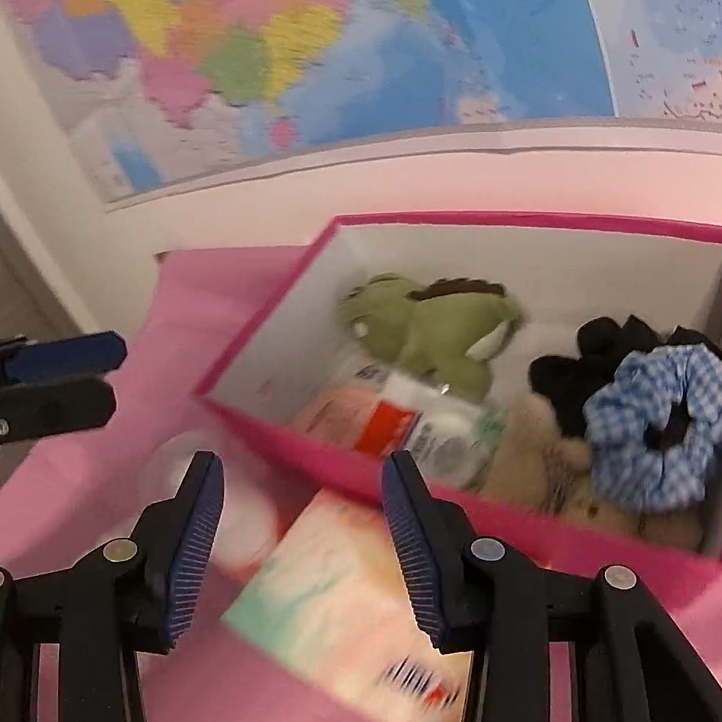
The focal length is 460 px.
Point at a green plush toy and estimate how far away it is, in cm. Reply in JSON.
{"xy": [443, 330], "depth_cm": 26.7}
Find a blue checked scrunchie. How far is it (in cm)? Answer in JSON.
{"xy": [634, 475], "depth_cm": 14.3}
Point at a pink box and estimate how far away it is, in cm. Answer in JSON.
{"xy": [571, 270], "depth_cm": 24.3}
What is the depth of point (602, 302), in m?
0.242
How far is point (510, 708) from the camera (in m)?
0.041
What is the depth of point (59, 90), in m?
0.563
